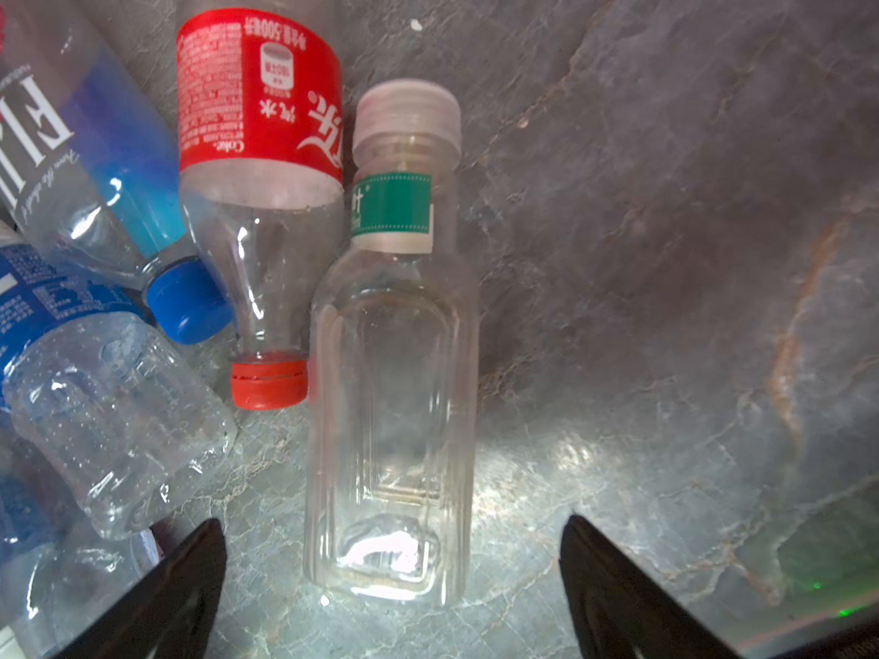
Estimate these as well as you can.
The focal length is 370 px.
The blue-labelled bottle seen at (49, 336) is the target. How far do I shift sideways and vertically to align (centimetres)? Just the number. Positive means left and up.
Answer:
[13.8, 1.8]
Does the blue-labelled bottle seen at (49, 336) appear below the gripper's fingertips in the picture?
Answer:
no
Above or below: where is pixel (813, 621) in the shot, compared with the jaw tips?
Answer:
below
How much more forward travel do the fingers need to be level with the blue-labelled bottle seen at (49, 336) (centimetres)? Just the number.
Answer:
6.9
